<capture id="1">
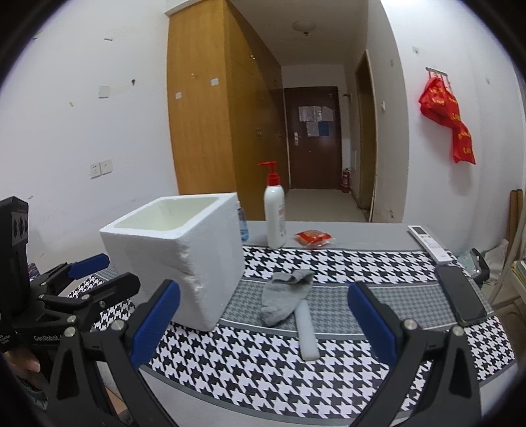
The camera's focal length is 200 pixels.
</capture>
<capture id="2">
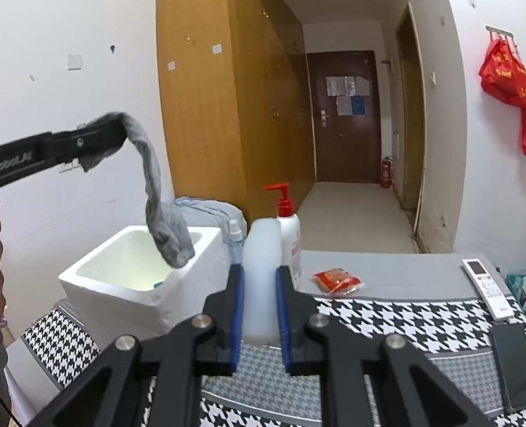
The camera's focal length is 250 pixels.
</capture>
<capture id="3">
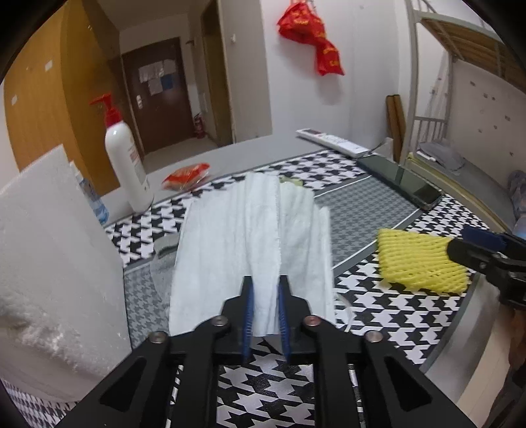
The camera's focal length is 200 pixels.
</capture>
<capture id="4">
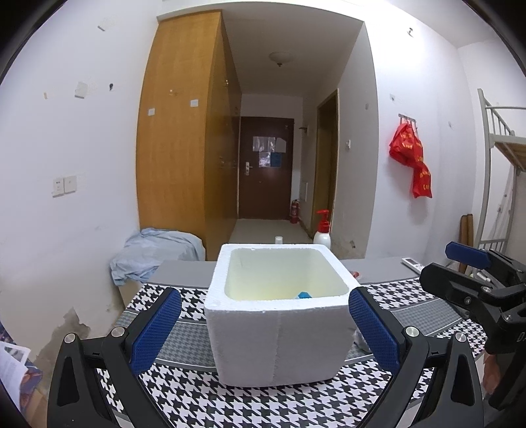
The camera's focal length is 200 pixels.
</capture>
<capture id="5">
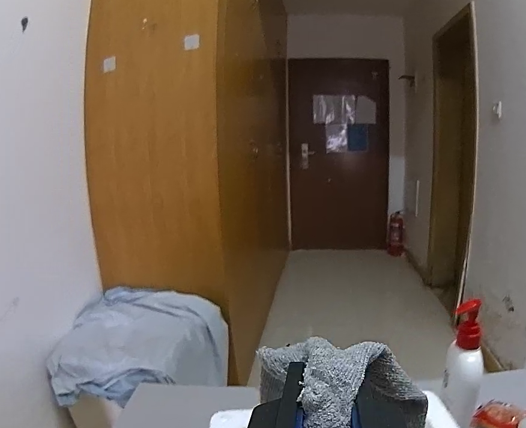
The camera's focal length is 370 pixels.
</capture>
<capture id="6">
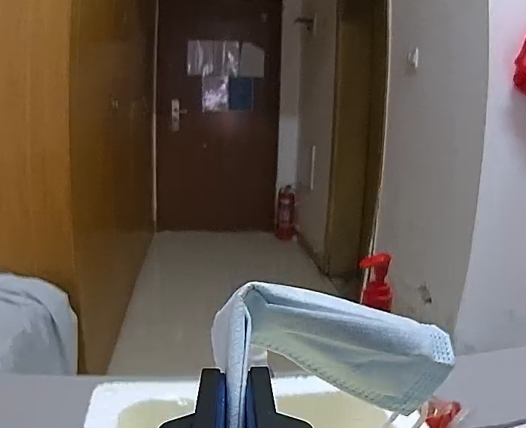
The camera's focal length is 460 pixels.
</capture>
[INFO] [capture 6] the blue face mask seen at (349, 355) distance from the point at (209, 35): 3851 millimeters
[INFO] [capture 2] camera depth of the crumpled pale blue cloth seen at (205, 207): 1577 millimeters
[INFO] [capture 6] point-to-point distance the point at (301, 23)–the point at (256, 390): 3923 millimeters
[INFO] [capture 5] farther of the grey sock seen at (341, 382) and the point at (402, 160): The point at (402, 160)
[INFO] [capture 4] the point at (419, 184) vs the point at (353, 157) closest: The point at (419, 184)
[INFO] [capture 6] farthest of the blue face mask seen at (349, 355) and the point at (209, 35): The point at (209, 35)
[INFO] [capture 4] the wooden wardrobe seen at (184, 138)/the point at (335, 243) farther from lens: The point at (335, 243)
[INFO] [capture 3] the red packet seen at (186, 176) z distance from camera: 309 millimeters
